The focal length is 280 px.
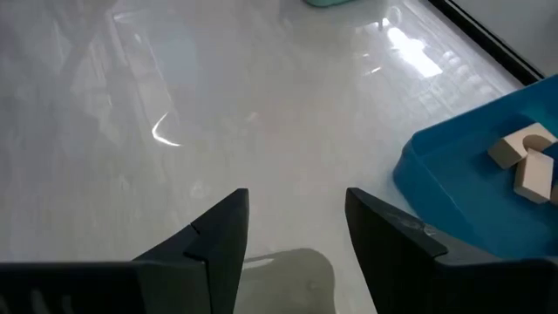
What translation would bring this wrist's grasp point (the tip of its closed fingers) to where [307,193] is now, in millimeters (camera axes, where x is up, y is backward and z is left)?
(-24, -204, -23)

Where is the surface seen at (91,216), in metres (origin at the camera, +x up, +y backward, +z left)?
(-0.064, -0.290, 0.191)

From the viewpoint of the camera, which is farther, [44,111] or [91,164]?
[44,111]

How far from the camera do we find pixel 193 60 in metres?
0.404

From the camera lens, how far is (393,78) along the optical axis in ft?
1.325

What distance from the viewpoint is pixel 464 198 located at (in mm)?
314

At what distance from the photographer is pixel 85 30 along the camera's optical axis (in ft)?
1.389

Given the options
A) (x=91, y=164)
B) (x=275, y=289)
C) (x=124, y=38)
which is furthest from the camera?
(x=124, y=38)

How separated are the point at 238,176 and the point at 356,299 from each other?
17.1 centimetres

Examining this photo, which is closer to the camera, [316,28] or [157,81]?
[157,81]

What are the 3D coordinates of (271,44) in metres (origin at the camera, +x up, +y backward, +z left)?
(0.166, -0.427, 0.008)

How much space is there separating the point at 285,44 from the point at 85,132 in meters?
0.296

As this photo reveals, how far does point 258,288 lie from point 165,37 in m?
0.372

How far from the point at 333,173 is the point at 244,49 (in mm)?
229

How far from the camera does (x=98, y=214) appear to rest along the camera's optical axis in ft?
0.958

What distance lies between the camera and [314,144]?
0.345 meters

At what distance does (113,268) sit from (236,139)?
0.313m

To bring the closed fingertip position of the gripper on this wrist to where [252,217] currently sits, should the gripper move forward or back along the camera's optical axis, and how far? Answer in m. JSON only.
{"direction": "forward", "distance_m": 0.188}

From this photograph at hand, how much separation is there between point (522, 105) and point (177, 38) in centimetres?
47.9

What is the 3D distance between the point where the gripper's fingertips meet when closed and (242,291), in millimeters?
193

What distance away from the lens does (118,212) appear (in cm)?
29.4

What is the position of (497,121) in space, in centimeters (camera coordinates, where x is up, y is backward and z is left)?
(4.2, -36.2, -28.5)

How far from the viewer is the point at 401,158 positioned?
29.4 cm

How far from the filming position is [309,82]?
1.289ft

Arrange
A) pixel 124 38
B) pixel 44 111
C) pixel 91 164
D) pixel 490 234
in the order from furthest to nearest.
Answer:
1. pixel 124 38
2. pixel 44 111
3. pixel 91 164
4. pixel 490 234

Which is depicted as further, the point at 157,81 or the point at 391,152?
the point at 157,81

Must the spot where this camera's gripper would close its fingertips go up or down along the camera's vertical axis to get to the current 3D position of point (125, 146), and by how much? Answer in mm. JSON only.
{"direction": "up", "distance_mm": 27}
